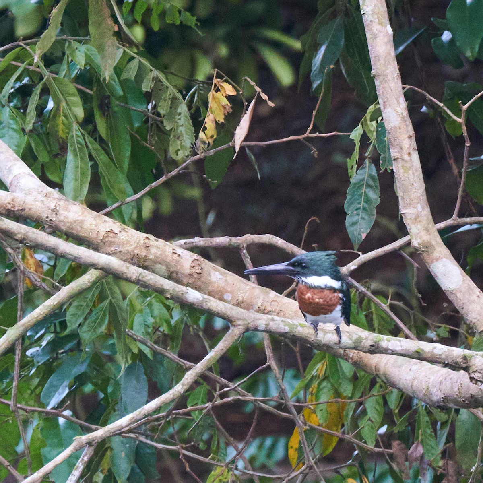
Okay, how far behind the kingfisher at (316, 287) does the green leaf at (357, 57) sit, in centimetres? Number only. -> 20
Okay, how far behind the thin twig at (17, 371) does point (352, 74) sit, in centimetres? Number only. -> 29
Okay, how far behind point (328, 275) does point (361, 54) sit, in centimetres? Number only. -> 18
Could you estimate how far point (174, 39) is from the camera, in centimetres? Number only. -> 179
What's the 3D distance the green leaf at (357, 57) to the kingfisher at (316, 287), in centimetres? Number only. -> 42
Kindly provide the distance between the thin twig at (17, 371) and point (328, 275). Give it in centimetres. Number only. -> 43
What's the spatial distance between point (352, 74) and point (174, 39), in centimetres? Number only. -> 53
